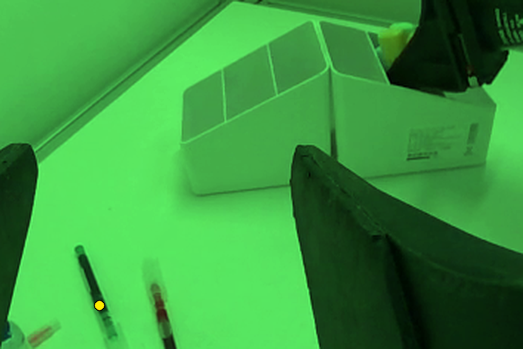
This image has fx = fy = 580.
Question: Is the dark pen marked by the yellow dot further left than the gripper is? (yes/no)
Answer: Yes

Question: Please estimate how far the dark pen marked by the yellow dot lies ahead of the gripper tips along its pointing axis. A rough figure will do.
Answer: 91 mm

